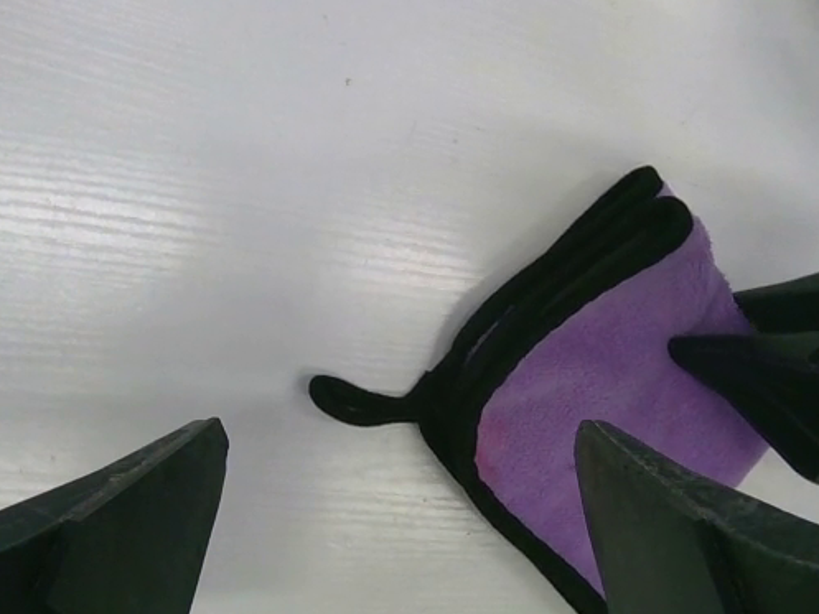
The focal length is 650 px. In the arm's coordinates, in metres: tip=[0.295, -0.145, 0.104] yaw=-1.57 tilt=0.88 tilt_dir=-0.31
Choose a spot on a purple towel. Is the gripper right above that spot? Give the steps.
Purple towel: at (605, 369)
Spot straight below the gripper: (323, 392)
Offset right in the image ≈ 0.116 m
Offset up in the image ≈ 0.005 m
Image right, in the arm's axes = (cos(yaw), sin(yaw)) = (cos(-1.57), sin(-1.57)) = (0.001, -1.000)
Image up, in the arm's axes = (-sin(yaw), cos(yaw)) = (1.000, 0.001)
Move = offset right × image right + offset up × image up = 0.116 × (0.001, -1.000) + 0.005 × (1.000, 0.001) = (0.005, -0.116) m
New position = tip + move = (0.295, -0.145) + (0.005, -0.116) = (0.300, -0.261) m
Length of the move = √(0.005² + (-0.116)²) = 0.116 m
Lined up (within 0.02 m)? 0.116 ≥ 0.02, so no
